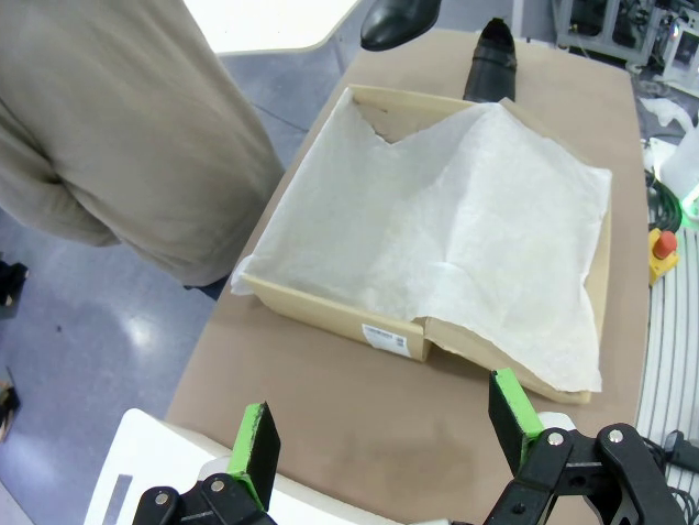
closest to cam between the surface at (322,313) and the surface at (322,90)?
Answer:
the surface at (322,313)
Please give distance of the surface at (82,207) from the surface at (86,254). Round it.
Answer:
166 cm
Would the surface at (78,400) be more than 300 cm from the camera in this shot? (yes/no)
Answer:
no
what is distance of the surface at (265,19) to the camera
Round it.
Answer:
91 cm
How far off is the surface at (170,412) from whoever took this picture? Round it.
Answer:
49 cm
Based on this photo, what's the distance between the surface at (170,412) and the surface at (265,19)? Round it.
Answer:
95 cm
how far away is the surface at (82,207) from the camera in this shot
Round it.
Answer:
47 cm
